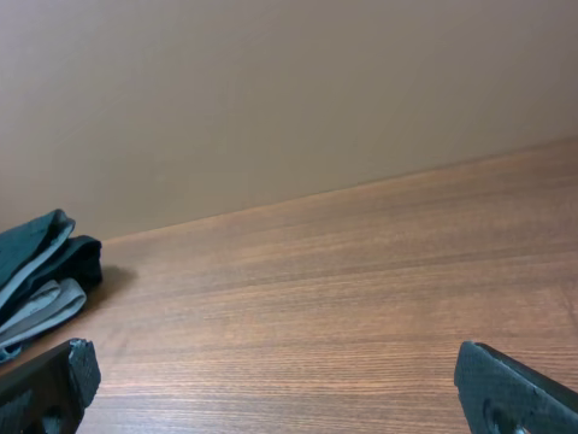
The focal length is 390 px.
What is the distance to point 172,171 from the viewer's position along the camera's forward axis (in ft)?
2.247

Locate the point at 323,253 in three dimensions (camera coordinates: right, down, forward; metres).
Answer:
(0.042, 0.045, 0.478)

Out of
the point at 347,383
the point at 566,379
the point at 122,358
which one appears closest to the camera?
the point at 566,379

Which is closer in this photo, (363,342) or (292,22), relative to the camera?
(363,342)

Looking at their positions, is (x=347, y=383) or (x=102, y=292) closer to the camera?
(x=347, y=383)

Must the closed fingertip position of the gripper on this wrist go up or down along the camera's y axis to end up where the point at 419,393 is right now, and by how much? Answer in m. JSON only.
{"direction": "down", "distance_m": 0.090}

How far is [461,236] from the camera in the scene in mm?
418

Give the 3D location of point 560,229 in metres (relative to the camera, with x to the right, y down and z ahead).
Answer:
(0.259, 0.012, 0.377)

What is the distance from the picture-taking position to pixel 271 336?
38.0cm

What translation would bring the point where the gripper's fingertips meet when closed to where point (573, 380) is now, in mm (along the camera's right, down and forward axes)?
(184, 69, 157)

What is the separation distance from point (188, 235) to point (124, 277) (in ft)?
0.407

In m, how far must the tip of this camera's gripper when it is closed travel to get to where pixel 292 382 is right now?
0.251

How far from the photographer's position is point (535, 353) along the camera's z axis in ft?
0.908

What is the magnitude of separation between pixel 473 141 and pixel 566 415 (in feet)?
1.797

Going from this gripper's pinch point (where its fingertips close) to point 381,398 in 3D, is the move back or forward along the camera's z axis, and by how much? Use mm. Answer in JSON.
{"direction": "forward", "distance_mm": 190}

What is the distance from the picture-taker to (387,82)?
533mm

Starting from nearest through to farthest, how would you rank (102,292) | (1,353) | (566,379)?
(566,379) < (1,353) < (102,292)

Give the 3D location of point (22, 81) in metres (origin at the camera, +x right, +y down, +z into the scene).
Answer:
(-0.463, -0.235, 0.658)

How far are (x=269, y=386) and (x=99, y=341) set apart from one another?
0.261 meters

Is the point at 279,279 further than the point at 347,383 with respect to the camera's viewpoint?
Yes

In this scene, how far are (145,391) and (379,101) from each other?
0.458 metres

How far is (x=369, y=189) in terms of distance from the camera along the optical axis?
0.592 metres

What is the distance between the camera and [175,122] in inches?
24.95

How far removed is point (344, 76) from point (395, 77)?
0.222 ft

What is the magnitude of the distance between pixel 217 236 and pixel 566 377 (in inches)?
18.83

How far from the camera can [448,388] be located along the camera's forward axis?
0.275 m

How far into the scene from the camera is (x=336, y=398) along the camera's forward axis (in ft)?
0.973
